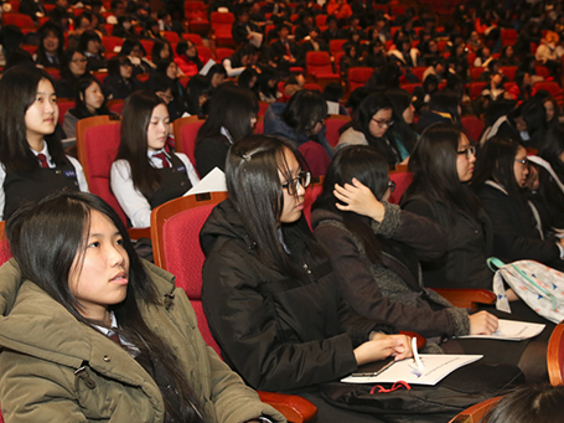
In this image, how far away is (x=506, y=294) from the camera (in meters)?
2.34

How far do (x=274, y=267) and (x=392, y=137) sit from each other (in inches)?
106

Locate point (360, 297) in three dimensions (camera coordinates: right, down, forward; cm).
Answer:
(24, 26, 190)

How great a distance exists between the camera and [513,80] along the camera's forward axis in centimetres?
969

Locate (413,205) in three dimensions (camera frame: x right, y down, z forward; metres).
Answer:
(0.52, -0.02, 2.46)

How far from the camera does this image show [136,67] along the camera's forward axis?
19.9 ft

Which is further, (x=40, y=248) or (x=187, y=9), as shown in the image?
(x=187, y=9)

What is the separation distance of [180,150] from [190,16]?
7.77 m

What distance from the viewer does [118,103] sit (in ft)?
15.2

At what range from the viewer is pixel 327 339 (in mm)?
1642

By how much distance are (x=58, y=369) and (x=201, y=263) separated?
79 centimetres

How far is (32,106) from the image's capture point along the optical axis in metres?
2.29

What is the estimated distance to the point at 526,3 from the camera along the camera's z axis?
14.5m

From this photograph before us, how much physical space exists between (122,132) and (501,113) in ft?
12.1

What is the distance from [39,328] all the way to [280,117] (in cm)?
288

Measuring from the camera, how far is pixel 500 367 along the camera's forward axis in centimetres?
156

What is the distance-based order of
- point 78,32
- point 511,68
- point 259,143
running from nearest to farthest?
point 259,143 < point 78,32 < point 511,68

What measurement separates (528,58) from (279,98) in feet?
19.7

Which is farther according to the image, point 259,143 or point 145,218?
point 145,218

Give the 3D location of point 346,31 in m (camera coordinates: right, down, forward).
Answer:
(1.11, -3.09, 10.70)

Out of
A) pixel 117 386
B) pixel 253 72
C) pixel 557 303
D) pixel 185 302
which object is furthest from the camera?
pixel 253 72

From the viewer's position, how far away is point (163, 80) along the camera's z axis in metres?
4.58

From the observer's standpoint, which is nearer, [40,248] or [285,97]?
[40,248]
